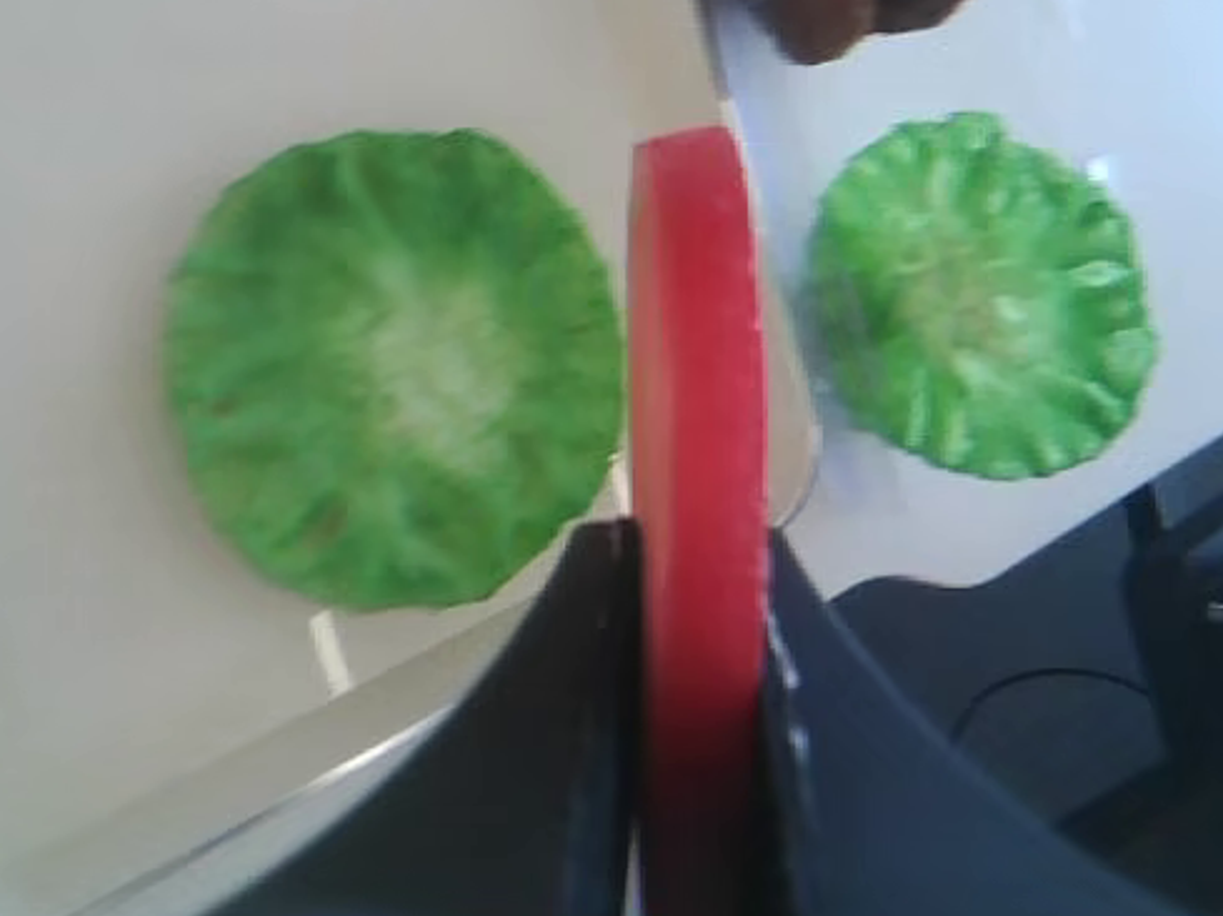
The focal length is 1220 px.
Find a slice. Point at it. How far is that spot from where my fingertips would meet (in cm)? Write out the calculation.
Where the fingertips would meet: at (680, 576), depth: about 12.1 cm
Slice: at (393, 346), depth: about 30.6 cm
Forward = object depth - fingertip depth = 30.6 - 12.1 = 18.5 cm
Right of the fingertips: about -7.0 cm
Down from the fingertips: about -1.5 cm
Total distance = sqrt(forward^2 + right^2 + down^2) = sqrt(18.5^2 + (-7.0)^2 + (-1.5)^2) = 19.8 cm
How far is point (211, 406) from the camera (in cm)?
28.1
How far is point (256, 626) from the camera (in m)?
0.30
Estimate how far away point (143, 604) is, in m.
0.29
